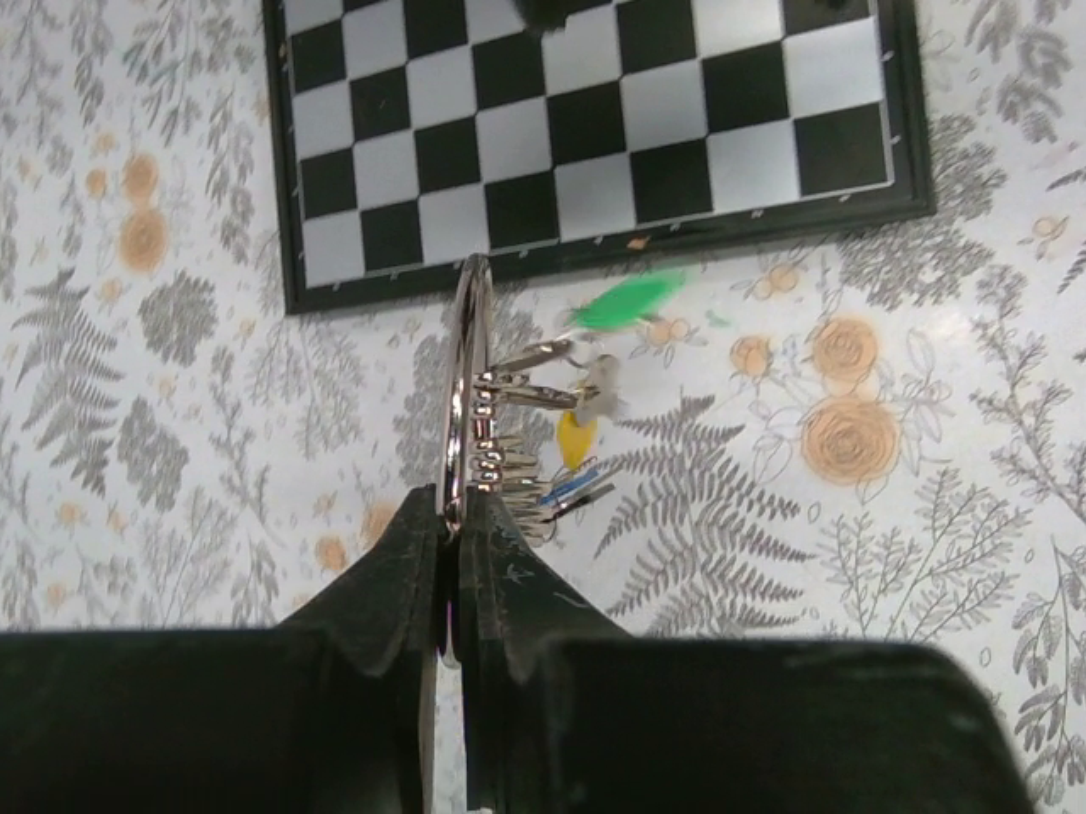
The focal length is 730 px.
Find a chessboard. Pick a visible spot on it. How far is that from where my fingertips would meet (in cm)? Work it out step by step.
Where the fingertips would meet: at (460, 507), depth ~ 14.9 cm
Chessboard: at (691, 126), depth ~ 33.0 cm
Forward = object depth - fingertip depth = 33.0 - 14.9 = 18.1 cm
Right of the fingertips ~ 10.2 cm
Down from the fingertips ~ -15.0 cm
Total distance = sqrt(forward**2 + right**2 + down**2) = sqrt(18.1**2 + 10.2**2 + (-15.0)**2) = 25.6 cm
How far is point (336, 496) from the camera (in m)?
0.420
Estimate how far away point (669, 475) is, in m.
0.355
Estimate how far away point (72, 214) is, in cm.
49.0
